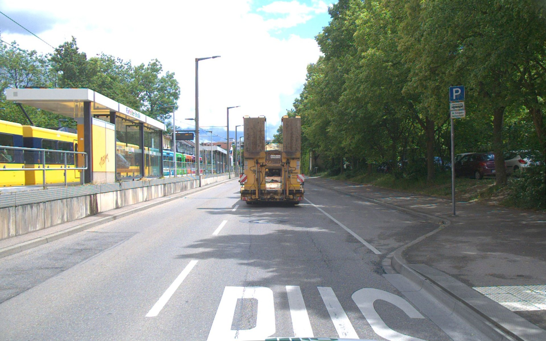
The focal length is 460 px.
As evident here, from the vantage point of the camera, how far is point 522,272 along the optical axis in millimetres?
6156

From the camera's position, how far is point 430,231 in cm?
1136

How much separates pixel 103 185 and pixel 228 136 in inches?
1959

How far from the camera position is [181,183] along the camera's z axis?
89.1 feet

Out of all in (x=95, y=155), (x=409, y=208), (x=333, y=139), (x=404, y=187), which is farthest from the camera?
(x=333, y=139)

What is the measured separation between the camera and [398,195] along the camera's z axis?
2345cm

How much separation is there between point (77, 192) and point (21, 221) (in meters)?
2.77

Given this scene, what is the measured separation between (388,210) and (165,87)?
181ft

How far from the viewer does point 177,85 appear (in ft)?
227

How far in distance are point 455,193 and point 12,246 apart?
58.6 ft

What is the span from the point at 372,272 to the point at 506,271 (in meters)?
1.87

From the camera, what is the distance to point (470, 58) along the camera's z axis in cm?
1469

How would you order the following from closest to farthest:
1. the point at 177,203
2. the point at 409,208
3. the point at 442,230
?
1. the point at 442,230
2. the point at 409,208
3. the point at 177,203

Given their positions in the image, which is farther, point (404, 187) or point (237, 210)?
point (404, 187)

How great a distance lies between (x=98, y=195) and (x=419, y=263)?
403 inches

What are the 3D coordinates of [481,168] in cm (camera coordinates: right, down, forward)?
(1129, 4, 2541)

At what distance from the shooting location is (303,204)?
65.7 ft

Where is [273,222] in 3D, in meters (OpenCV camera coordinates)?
(-0.10, 1.54, 13.54)

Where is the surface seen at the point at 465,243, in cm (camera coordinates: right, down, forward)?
(354, 136, 861)

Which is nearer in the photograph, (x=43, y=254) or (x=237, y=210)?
(x=43, y=254)

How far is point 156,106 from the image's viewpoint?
67.3 meters

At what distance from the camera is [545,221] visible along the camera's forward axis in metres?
11.5

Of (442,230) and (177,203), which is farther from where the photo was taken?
(177,203)
